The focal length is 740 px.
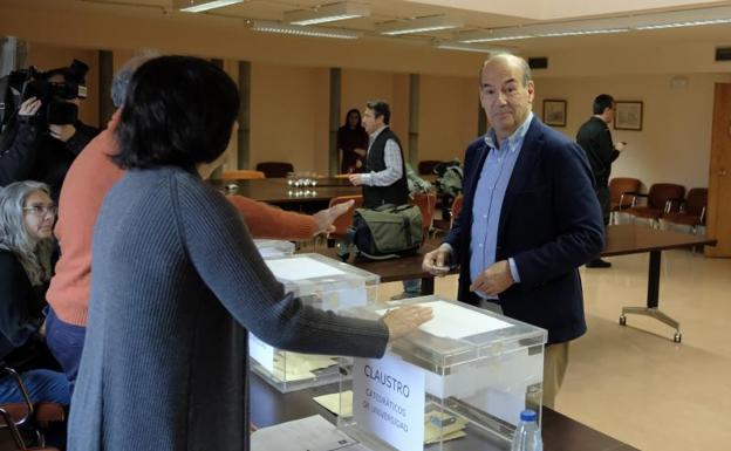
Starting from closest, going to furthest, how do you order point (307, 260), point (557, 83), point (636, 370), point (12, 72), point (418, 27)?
point (307, 260)
point (12, 72)
point (636, 370)
point (418, 27)
point (557, 83)

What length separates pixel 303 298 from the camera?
1.98 meters

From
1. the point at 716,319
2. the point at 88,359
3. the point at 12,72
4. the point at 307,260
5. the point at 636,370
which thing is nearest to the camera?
the point at 88,359

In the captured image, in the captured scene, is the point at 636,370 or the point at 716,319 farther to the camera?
the point at 716,319

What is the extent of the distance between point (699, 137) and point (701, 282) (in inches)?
106

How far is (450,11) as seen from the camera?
6.63 m

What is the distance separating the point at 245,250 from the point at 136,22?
789cm

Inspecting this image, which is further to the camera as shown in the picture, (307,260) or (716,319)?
(716,319)

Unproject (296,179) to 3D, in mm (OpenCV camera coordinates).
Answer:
(-711, -474, 7695)

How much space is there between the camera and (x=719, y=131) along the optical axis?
28.5ft

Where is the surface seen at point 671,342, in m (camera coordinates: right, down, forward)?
(2.26, 0.86, 5.46)

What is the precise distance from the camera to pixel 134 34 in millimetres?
8422

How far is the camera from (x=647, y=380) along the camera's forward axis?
4691 millimetres

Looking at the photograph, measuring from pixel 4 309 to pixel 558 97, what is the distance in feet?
32.3

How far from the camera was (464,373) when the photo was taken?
4.91 feet

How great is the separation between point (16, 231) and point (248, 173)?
5.70m

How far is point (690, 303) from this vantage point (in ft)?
21.8

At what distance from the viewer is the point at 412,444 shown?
4.89ft

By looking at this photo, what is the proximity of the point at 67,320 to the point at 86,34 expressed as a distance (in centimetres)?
677

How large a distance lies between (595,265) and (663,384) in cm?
369

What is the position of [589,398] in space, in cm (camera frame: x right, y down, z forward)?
(132, 102, 436)

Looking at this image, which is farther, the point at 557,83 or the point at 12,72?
the point at 557,83

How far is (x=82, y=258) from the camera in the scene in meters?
2.12
